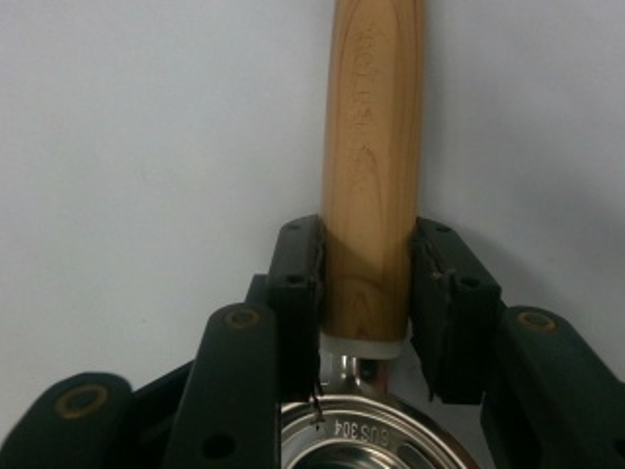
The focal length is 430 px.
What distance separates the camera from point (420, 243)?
0.285ft

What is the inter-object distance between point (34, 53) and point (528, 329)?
150 mm

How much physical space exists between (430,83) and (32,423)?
107 mm

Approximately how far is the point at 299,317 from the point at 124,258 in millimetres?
72

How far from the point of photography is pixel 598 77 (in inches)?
4.08

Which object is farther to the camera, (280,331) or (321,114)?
(321,114)

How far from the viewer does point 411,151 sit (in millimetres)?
90

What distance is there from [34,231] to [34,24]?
62 millimetres

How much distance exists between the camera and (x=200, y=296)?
0.395ft

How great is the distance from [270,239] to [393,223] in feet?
0.13

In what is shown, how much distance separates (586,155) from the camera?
0.10m

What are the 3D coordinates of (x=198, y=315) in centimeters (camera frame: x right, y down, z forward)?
(-3.2, 2.3, 12.1)

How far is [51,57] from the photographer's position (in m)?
0.13

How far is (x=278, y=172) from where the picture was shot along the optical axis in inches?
4.59

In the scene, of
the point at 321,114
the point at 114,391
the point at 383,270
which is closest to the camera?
the point at 114,391

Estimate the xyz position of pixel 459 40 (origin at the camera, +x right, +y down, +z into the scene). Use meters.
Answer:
(0.038, -0.050, 0.109)

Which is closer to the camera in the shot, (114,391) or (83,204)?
(114,391)

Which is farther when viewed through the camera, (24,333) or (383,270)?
(24,333)

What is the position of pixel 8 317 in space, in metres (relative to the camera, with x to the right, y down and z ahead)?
(-0.092, 0.025, 0.129)

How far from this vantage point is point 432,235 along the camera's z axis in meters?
0.09

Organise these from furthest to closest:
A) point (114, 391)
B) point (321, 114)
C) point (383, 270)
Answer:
point (321, 114) → point (383, 270) → point (114, 391)

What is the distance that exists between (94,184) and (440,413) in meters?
0.11

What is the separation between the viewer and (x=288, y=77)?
0.12 meters
